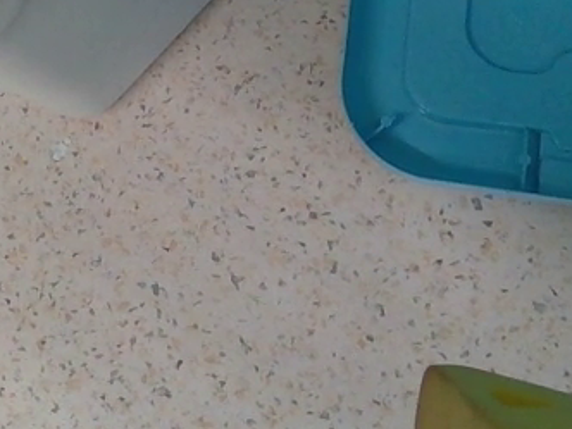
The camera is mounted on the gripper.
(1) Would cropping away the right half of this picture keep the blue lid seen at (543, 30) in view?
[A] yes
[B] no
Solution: [B] no
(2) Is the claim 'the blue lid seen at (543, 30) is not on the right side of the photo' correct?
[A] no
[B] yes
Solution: [A] no
